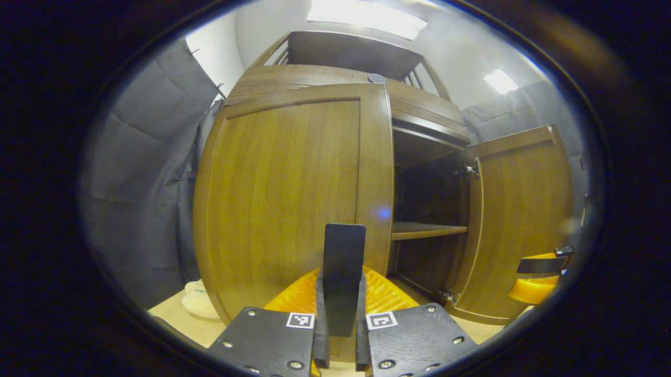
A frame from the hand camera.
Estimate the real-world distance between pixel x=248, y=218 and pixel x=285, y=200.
Approximately 0.046 m.
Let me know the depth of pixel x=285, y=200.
About 0.146 m from the camera.
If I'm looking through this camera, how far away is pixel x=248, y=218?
That's 0.147 m.
